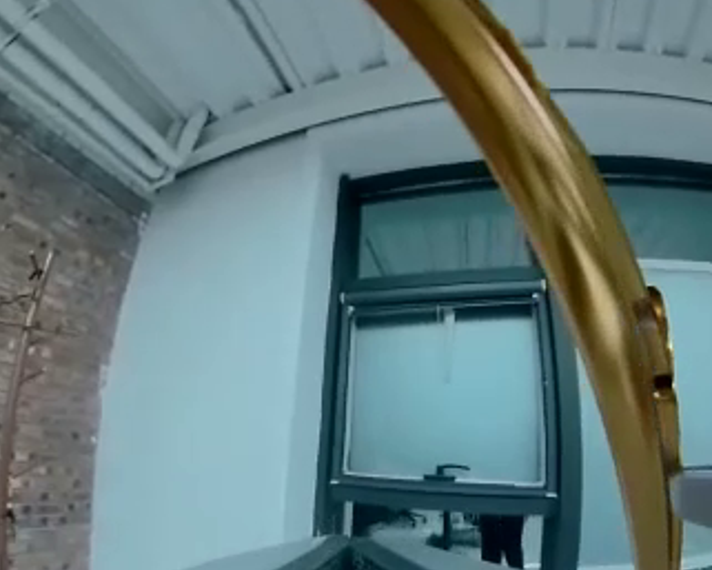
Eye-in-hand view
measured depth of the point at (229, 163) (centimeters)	178
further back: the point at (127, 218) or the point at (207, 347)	point at (127, 218)
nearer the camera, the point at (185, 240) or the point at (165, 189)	point at (185, 240)
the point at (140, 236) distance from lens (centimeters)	177
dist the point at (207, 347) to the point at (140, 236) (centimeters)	99
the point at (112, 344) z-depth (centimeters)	147
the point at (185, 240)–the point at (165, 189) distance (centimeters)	56
